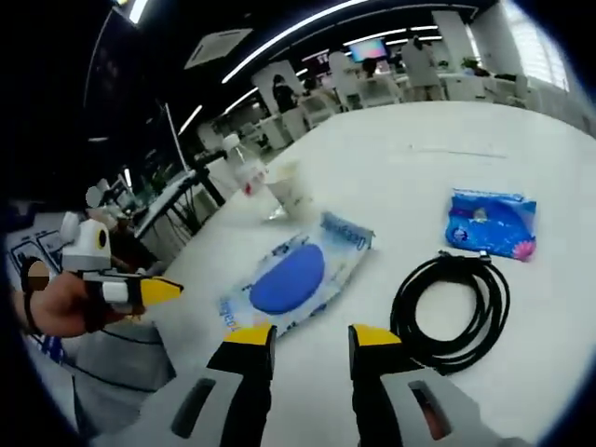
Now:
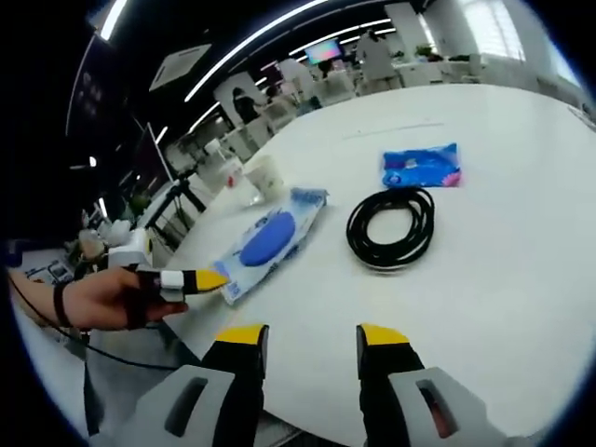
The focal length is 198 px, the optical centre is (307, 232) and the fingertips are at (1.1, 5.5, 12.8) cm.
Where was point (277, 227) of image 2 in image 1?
[301, 264]
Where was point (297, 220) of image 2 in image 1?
[328, 260]
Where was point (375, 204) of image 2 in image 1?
[434, 273]
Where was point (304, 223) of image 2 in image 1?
[338, 271]
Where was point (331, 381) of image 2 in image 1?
out of view
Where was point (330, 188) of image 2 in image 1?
[376, 226]
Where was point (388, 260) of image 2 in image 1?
[441, 363]
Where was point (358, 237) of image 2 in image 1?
[402, 322]
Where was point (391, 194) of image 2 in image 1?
[456, 263]
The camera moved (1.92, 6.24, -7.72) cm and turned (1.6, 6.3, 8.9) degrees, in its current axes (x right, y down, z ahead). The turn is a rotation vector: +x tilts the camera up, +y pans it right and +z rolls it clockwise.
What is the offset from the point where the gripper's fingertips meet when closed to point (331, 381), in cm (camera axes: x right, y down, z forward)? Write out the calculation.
Same point in image 1: out of view, so can't triangulate
Estimated depth ≈ 13.9 cm
Right of the camera ≈ 2.2 cm
Down from the camera ≈ 13.4 cm
From the fingertips = (right, down, depth) − fingertips = (2.2, 13.4, 13.9) − (1.1, 5.5, 12.8) = (1.1, 7.9, 1.1) cm
Between the fingers? no
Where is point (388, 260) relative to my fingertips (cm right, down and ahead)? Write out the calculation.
Same point in image 1: (441, 363)
Lens distortion: too large to triangulate
Estimated depth ≈ 19.1 cm
Right of the camera ≈ 8.4 cm
Down from the camera ≈ 2.9 cm
From the fingertips = (right, down, depth) − fingertips = (8.4, 2.9, 19.1) − (1.1, 5.5, 12.8) = (7.3, -2.6, 6.3) cm
Between the fingers? no
